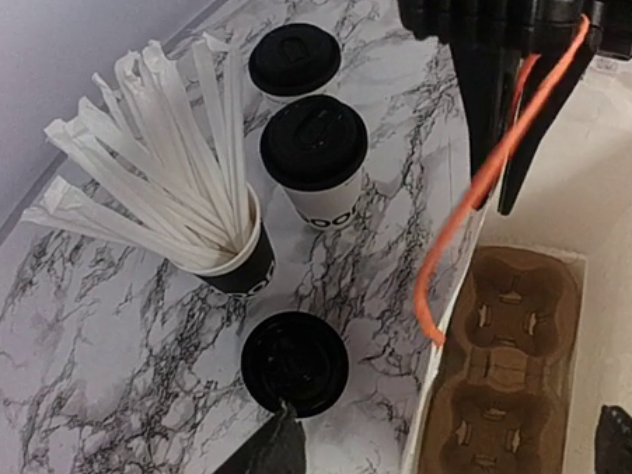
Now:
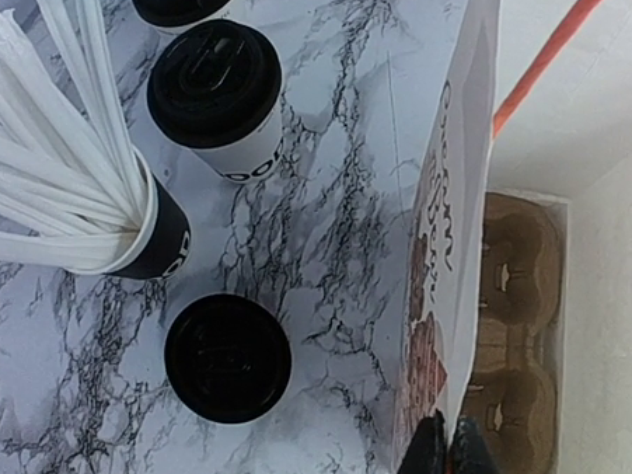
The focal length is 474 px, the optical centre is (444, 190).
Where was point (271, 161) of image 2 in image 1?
[348, 214]
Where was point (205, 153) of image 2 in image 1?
[299, 196]
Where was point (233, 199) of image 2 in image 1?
[313, 242]
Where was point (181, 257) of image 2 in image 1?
[265, 280]
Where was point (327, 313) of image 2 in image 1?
[382, 341]
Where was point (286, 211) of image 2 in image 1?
[357, 256]
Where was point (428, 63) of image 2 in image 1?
hidden
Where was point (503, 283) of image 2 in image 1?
[531, 328]
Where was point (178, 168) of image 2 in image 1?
[268, 212]
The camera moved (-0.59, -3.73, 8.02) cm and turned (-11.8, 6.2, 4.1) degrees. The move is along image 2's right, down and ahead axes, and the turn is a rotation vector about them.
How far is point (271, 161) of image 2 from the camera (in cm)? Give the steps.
In image 1: (348, 214)
Lens distortion: too large to triangulate
Estimated depth: about 34.3 cm
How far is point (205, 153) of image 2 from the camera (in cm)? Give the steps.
In image 1: (299, 196)
Lens distortion: too large to triangulate
Estimated depth: about 26.7 cm
